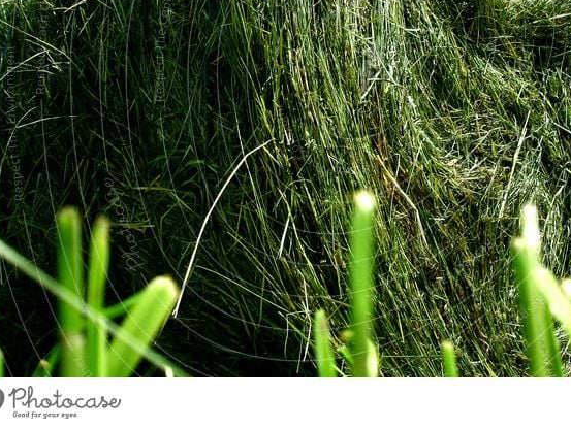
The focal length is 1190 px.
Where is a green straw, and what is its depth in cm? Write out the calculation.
Location: (362, 286)
Edge pixels: (362, 191), (362, 374)
Size in the image = 374 - 191 = 183 px
Real size ≈ 3.8 cm
Distance = focal length * real size / size in the image = 1190 * 3.8 / 183 = 24.7 cm
